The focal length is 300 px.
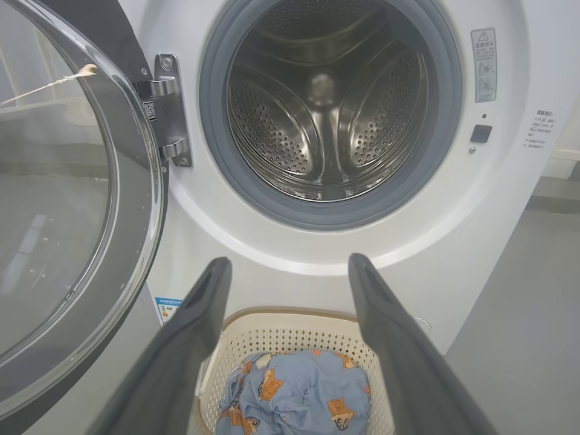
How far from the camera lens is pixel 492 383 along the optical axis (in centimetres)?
54.9

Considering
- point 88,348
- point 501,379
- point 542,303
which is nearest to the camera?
point 88,348

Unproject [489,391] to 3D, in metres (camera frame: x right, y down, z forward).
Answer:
(0.364, 0.320, 0.537)

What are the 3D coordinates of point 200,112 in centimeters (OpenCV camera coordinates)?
(-11.0, -13.0, 37.0)

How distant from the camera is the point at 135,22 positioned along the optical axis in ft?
1.048

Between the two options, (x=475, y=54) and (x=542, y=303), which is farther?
(x=542, y=303)

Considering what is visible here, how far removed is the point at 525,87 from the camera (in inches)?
12.74

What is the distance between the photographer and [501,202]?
0.396 meters

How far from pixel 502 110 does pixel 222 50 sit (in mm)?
338

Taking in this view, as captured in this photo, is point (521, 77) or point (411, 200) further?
point (411, 200)

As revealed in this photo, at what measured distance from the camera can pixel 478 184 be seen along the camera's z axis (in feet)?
1.302

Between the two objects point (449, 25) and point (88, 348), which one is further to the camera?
point (449, 25)

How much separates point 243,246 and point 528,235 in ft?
3.468

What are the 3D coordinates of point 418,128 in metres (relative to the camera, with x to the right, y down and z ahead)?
(0.171, -0.118, 0.394)

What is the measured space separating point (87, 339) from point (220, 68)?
0.968 feet

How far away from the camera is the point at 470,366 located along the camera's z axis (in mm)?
580

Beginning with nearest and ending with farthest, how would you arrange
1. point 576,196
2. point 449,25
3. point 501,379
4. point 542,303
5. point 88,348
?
point 88,348 < point 449,25 < point 501,379 < point 542,303 < point 576,196

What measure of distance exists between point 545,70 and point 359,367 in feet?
1.652

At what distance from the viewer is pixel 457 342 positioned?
0.625 m

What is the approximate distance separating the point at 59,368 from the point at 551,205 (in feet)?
5.209

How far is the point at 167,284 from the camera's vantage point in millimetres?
509

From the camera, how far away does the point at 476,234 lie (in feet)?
1.393

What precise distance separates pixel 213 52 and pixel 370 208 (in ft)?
0.933
